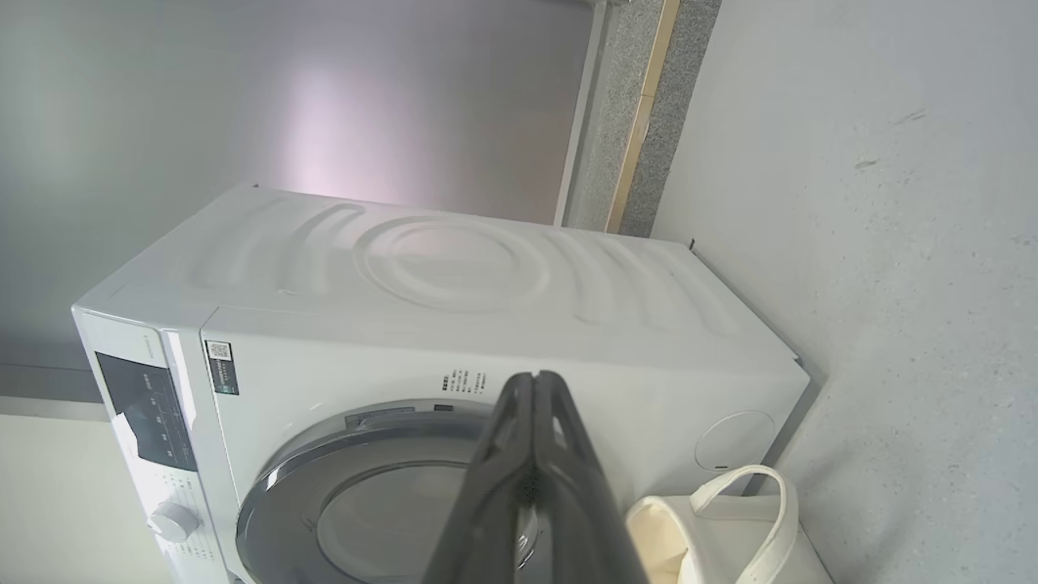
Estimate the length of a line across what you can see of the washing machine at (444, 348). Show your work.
True size ≈ 86.7 cm
Opposite edges: (138, 493), (670, 242)
Apparent size = √((670 - 138)² + (493 - 242)²) = 588 px
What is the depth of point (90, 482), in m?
1.556
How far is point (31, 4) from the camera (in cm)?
98.5
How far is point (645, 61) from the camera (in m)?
0.976
